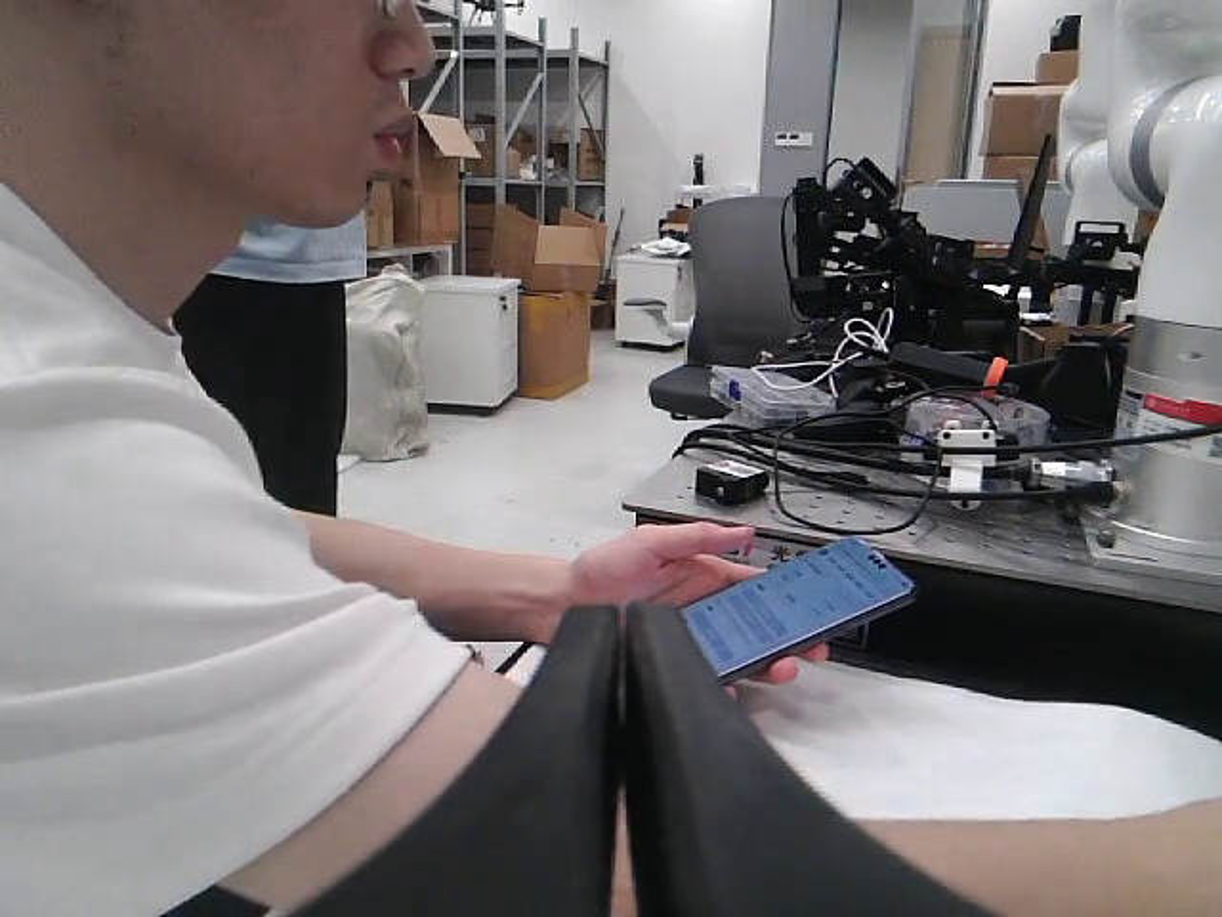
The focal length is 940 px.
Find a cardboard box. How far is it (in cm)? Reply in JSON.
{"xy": [1024, 113], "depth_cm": 309.7}
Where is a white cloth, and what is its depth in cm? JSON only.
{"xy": [888, 746], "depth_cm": 50.6}
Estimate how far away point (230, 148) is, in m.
0.344
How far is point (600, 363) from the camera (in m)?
4.837
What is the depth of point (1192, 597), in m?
0.572
